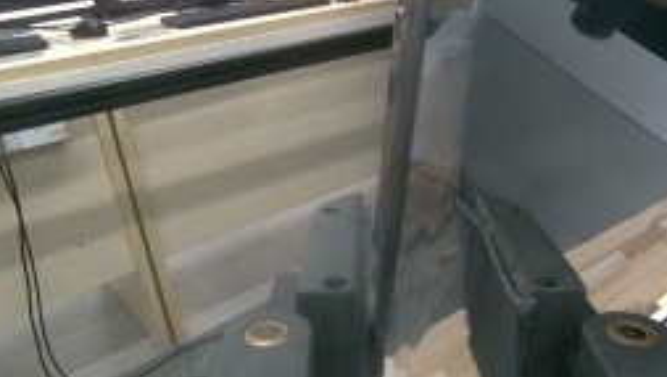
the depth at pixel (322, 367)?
about 3.1 inches
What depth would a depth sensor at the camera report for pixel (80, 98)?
about 32.1 inches
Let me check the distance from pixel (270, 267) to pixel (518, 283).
about 67.2 inches
